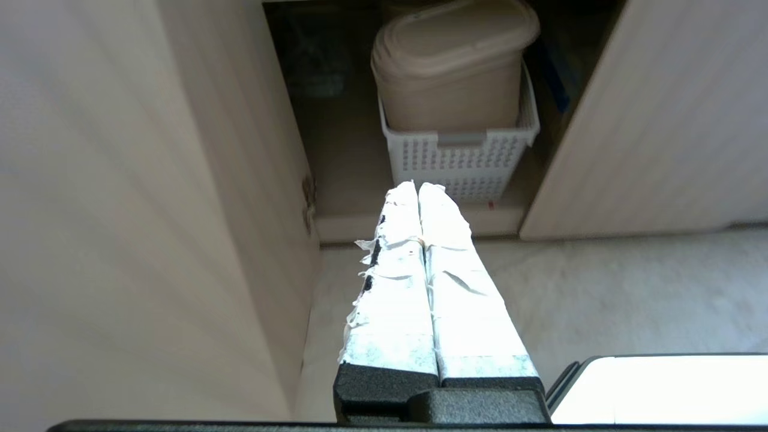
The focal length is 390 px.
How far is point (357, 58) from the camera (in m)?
1.015
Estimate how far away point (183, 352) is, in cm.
32.7
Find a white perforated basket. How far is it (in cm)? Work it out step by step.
Location: (459, 161)
Edges: (390, 161), (539, 125)
Size in pixels = √((539 − 390)² + (161 − 125)²) = 153 px
Actual size ≈ 25.3 cm
Depth = focal length × actual size ÷ size in pixels = 390 × 25.3 ÷ 153 = 64.5 cm
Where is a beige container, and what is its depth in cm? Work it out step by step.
Location: (446, 56)
Edges: (371, 66), (520, 66)
Size in pixels = 520 − 371 = 149 px
Actual size ≈ 22.8 cm
Depth = focal length × actual size ÷ size in pixels = 390 × 22.8 ÷ 149 = 59.7 cm
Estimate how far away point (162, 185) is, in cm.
29.3
